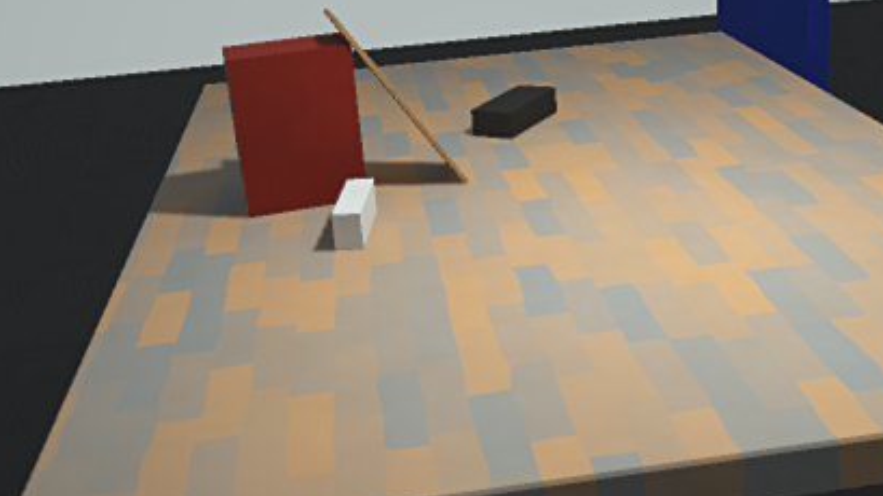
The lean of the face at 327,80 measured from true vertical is 0 deg.
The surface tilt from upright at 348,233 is 0 deg.
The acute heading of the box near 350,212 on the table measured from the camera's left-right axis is 86 deg.
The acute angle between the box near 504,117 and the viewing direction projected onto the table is 34 deg.
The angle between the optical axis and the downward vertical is 68 deg.
